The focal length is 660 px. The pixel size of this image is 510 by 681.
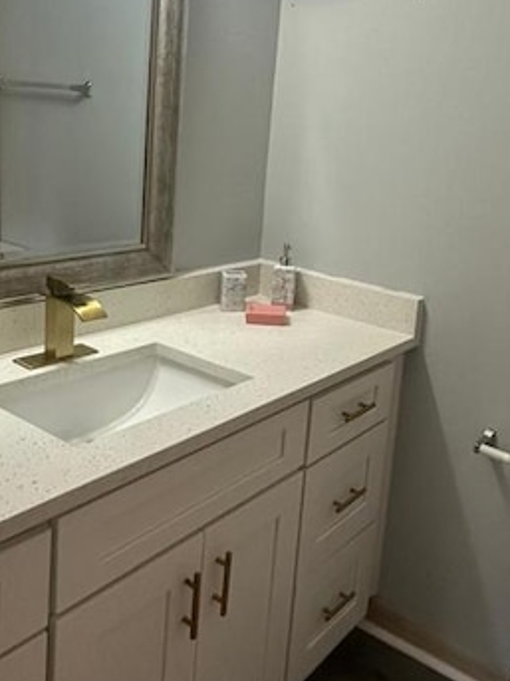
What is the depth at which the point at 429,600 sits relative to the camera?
6.22 ft

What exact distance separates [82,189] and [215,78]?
479mm

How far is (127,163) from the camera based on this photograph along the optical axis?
1602 millimetres

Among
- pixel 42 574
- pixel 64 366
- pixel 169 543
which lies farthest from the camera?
pixel 64 366

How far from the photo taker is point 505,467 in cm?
166

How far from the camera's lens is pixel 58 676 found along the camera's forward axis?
1.10 metres

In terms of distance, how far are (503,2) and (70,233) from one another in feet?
3.73

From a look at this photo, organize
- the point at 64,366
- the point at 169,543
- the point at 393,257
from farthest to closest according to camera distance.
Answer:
the point at 393,257 > the point at 64,366 > the point at 169,543

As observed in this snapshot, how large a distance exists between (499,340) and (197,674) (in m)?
0.95

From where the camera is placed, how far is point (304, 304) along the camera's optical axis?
75.9 inches

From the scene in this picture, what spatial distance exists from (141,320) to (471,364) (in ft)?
2.76

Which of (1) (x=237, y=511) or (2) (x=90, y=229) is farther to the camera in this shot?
(2) (x=90, y=229)

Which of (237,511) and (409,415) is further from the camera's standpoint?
(409,415)

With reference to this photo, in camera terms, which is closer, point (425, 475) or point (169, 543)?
point (169, 543)

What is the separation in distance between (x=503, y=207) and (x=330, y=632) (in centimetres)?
114

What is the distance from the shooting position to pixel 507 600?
5.72 ft

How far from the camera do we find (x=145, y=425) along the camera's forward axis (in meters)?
1.18

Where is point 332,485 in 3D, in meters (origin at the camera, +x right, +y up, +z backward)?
(0.20, -0.32, -1.60)

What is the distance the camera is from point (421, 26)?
1.53 m

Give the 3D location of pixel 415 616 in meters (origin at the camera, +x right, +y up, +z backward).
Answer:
(0.47, -0.74, -1.94)

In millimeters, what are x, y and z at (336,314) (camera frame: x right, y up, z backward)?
(244, 89, -1864)

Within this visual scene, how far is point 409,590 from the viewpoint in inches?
76.0

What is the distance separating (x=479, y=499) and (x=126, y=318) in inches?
39.6
